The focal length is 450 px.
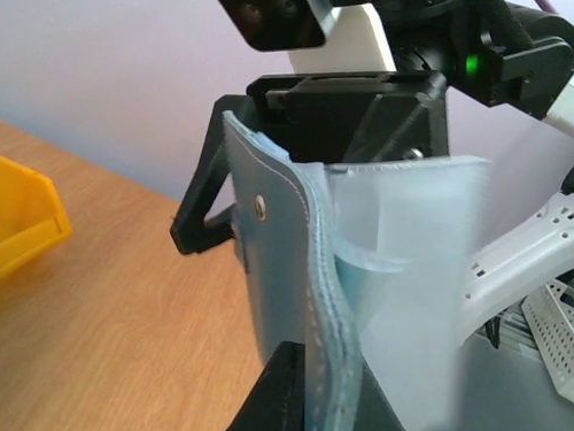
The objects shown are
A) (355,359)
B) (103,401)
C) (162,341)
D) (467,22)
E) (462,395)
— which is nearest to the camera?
(355,359)

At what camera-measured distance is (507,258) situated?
41.0cm

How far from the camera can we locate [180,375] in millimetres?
452

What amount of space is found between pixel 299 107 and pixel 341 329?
0.480ft

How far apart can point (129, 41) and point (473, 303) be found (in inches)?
23.11

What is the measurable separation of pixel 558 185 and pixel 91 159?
741mm

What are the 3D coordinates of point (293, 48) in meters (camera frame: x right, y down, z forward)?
(0.003, -0.071, 0.190)

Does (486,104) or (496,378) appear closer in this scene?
(486,104)

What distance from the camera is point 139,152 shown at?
2.394 feet

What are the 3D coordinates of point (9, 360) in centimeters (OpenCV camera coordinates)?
(-23.5, 12.3, 39.6)

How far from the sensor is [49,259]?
51.1 cm

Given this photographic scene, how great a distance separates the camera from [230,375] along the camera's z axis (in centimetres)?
47.6

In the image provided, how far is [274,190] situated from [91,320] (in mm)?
415

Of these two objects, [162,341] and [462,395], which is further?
[462,395]

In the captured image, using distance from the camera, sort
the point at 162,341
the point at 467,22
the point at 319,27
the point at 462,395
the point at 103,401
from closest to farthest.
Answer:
the point at 319,27
the point at 467,22
the point at 103,401
the point at 162,341
the point at 462,395

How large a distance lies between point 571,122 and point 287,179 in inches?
11.37

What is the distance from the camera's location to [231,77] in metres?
0.668

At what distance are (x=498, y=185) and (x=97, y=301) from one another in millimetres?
577

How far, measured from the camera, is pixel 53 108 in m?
0.723

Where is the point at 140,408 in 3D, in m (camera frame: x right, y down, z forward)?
(-0.129, 0.170, 0.406)

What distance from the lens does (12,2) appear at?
66.9 centimetres

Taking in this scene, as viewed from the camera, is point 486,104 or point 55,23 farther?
point 55,23

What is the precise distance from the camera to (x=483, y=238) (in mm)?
711
